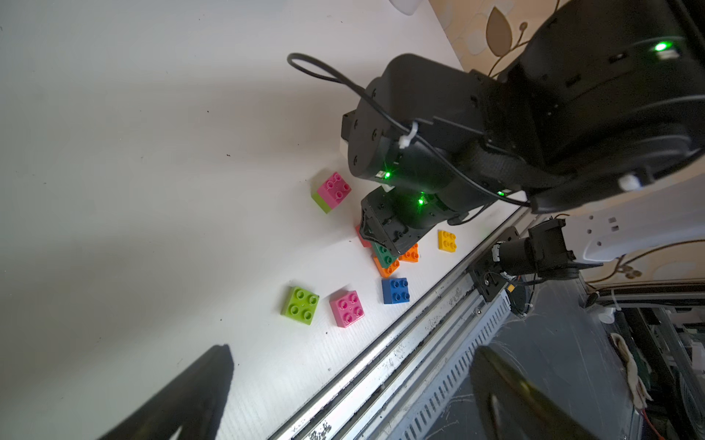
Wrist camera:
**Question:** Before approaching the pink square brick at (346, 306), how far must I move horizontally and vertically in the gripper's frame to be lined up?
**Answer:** left: 0.4 cm and down: 13.4 cm

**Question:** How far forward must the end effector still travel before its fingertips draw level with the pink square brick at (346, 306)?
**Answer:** 15.8 cm

